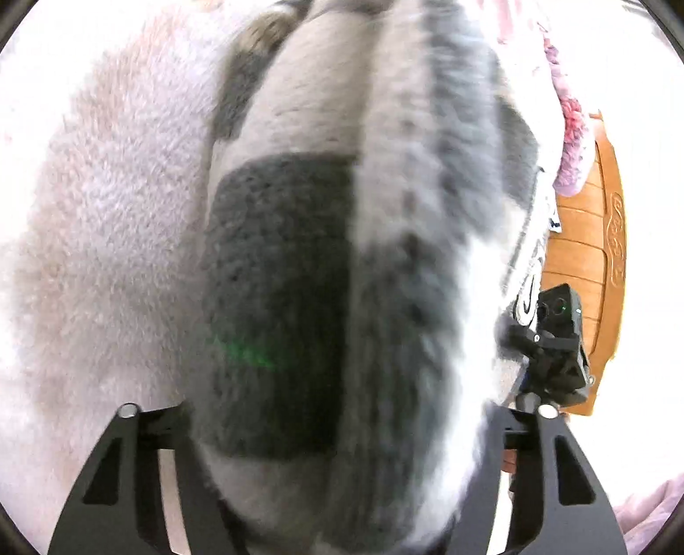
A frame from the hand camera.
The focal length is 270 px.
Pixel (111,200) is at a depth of 7.0 centimetres.
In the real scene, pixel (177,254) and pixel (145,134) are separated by 5.3 centimetres, point to point.
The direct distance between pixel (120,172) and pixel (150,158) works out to 1.4 centimetres.
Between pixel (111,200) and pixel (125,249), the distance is 2.0 centimetres.
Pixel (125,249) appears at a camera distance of 7.8 centimetres.
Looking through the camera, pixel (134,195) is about 7.8 centimetres away.
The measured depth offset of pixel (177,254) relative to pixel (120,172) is 2.6 centimetres.
